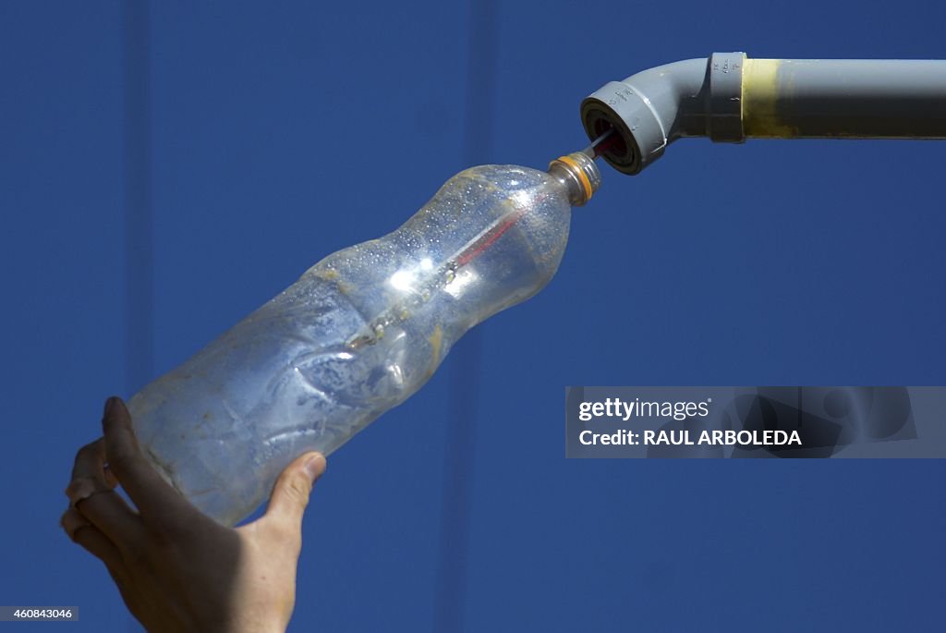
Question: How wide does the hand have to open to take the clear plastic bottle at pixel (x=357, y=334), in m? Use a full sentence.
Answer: The width across the clear plastic bottle at pixel (x=357, y=334) works out to 0.10 m.

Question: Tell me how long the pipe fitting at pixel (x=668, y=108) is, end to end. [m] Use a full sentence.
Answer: The actual length of the pipe fitting at pixel (x=668, y=108) is close to 0.08 m.

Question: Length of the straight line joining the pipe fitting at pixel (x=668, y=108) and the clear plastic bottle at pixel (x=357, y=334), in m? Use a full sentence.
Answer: The pipe fitting at pixel (x=668, y=108) and the clear plastic bottle at pixel (x=357, y=334) sit about 0.28 m from each other.

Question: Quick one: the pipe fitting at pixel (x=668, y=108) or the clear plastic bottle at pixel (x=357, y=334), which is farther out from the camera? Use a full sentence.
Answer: Of the two, the clear plastic bottle at pixel (x=357, y=334) and the pipe fitting at pixel (x=668, y=108), the farther is the clear plastic bottle.

